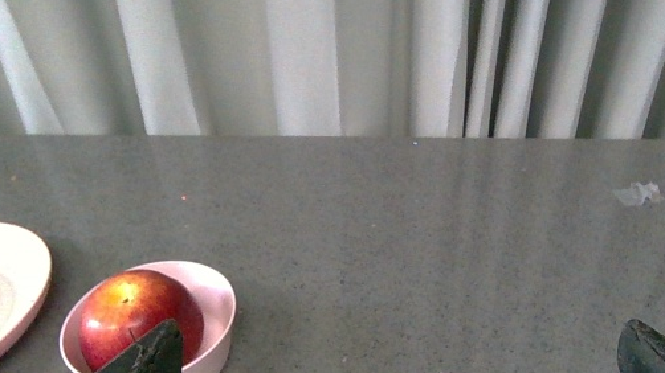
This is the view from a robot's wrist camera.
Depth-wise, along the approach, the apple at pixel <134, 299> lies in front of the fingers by 0.189m.
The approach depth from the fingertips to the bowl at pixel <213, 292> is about 0.248m.
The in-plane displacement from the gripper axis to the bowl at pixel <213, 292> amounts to 0.120m left and 0.186m down.
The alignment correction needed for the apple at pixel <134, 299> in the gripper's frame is 0.151m left and 0.145m down.
